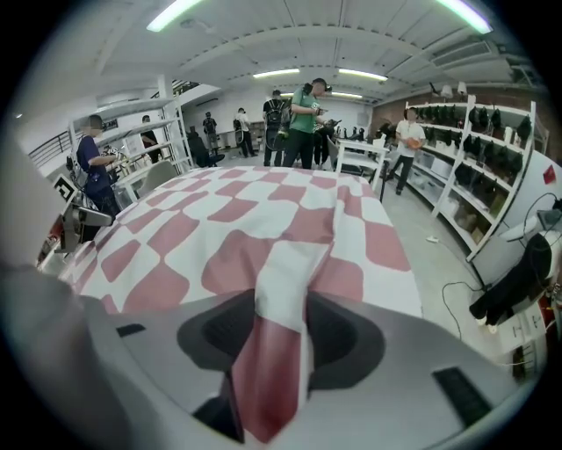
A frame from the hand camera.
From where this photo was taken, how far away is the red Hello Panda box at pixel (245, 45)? not in the image
